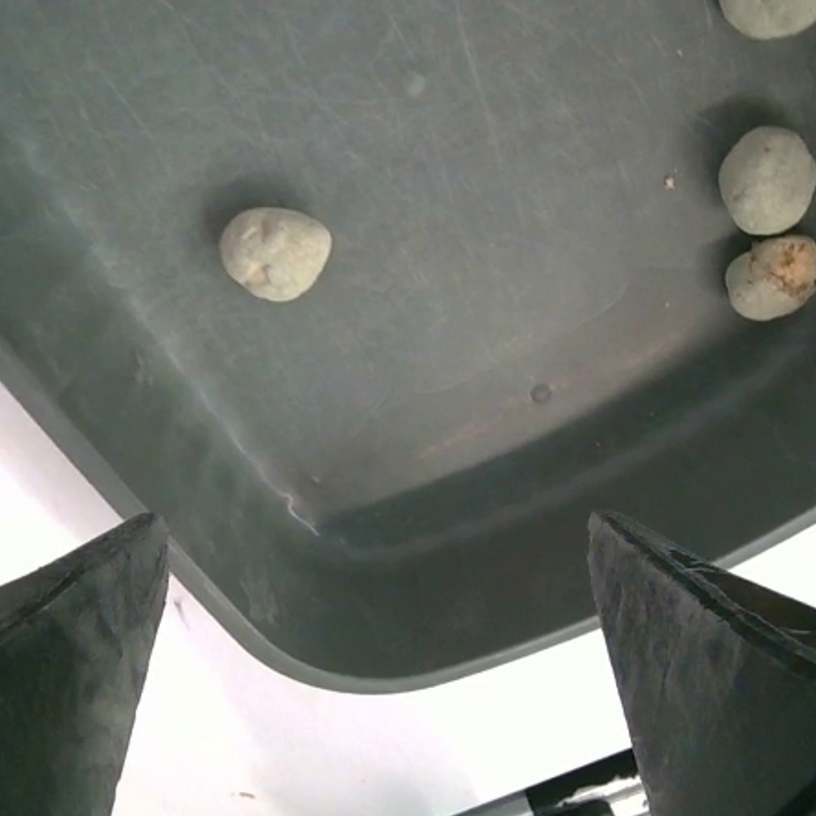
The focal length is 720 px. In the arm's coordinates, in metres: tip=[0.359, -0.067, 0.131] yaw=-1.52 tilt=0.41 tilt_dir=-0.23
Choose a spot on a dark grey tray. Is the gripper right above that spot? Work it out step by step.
Dark grey tray: pixel (374, 459)
Where the gripper would land: (341, 344)
Gap right in the picture ≈ 0.012 m
Gap up in the picture ≈ -0.048 m
Picture right, in the arm's axes = (cos(yaw), sin(yaw)) = (cos(-1.52), sin(-1.52)) = (0.051, -0.999)
Picture up, in the arm's axes = (-sin(yaw), cos(yaw)) = (0.999, 0.051)
Move = gap right × picture right + gap up × picture up = 0.012 × (0.051, -0.999) + (-0.048) × (0.999, 0.051) = (-0.047, -0.014) m
New position = tip + move = (0.359, -0.067) + (-0.047, -0.014) = (0.312, -0.081) m
Distance to move = √((-0.047)² + (-0.014)²) = 0.049 m
Lined up (within 0.02 m)? 0.049 ≥ 0.02, so no
